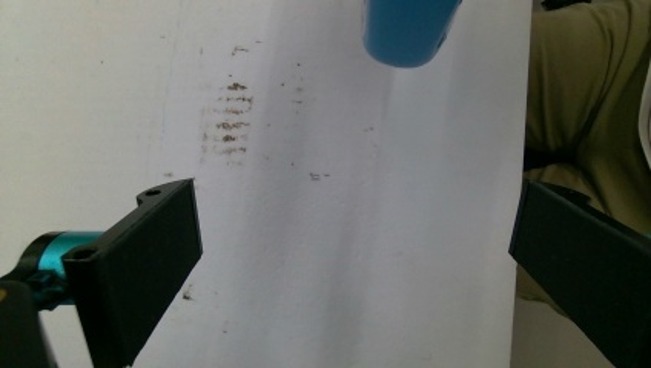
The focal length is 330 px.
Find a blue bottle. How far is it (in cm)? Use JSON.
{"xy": [406, 23], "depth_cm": 14.7}
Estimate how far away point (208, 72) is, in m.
0.288
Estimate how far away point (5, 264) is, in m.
0.287
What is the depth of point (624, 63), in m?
0.366
